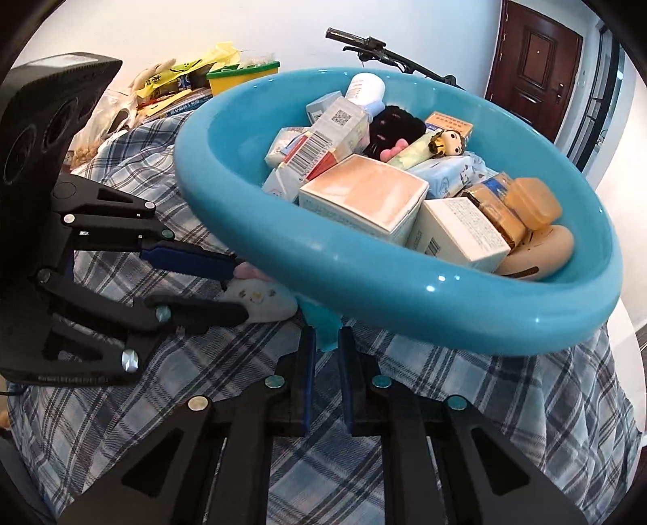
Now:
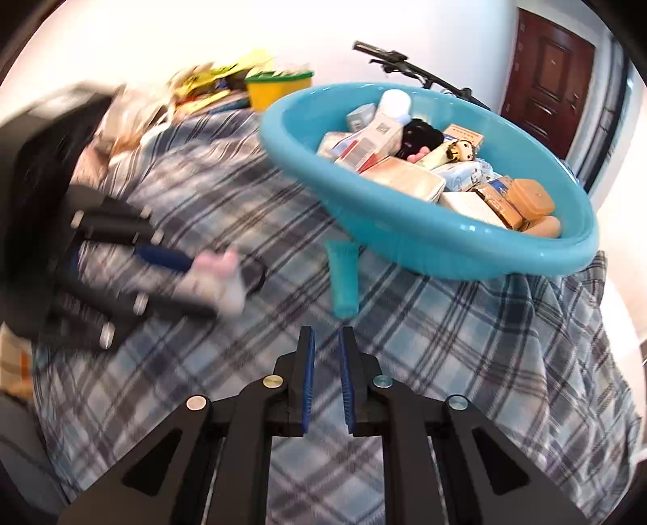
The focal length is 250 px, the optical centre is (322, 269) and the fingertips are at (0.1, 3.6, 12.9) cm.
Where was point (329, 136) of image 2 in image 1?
[284, 132]
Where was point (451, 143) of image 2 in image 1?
[435, 134]
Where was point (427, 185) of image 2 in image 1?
[402, 192]
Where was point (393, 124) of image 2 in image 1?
[355, 111]
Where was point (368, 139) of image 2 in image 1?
[321, 133]
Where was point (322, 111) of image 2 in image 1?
[277, 103]
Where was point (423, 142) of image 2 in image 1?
[400, 133]
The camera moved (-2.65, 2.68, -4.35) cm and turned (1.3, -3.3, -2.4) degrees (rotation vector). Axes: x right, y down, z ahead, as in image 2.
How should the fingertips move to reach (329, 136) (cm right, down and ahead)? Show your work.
Match in image 1: (284, 132)
Lens distortion: too large to triangulate
Depth ≈ 25.5 cm
Right of the camera ≈ 0.8 cm
Down from the camera ≈ -15.2 cm
From the fingertips = (right, down, depth) − fingertips = (0.8, -15.2, 25.5) − (0.1, 3.6, 12.9) = (0.7, -18.8, 12.6) cm
Between the fingers? no
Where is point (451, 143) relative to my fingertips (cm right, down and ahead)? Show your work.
Match in image 1: (435, 134)
Lens distortion: too large to triangulate
Depth ≈ 22.2 cm
Right of the camera ≈ 14.3 cm
Down from the camera ≈ -13.9 cm
From the fingertips = (right, down, depth) − fingertips = (14.3, -13.9, 22.2) − (0.1, 3.6, 12.9) = (14.2, -17.5, 9.3) cm
Between the fingers? no
